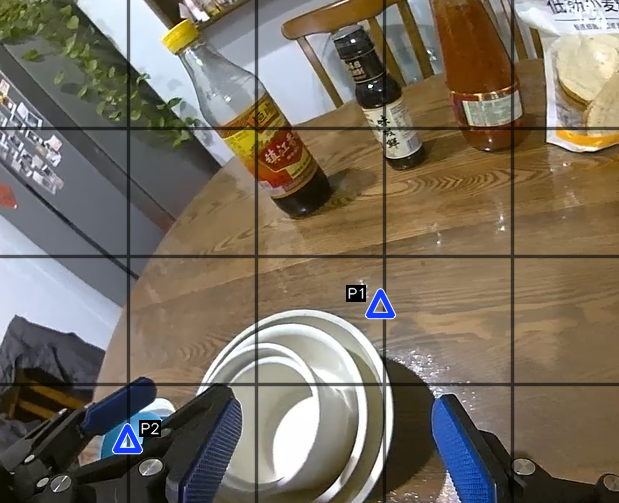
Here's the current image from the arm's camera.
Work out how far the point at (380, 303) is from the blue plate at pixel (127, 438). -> 29.3 cm.
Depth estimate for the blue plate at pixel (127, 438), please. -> 27.8 cm.
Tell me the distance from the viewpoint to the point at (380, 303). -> 25.4 cm.
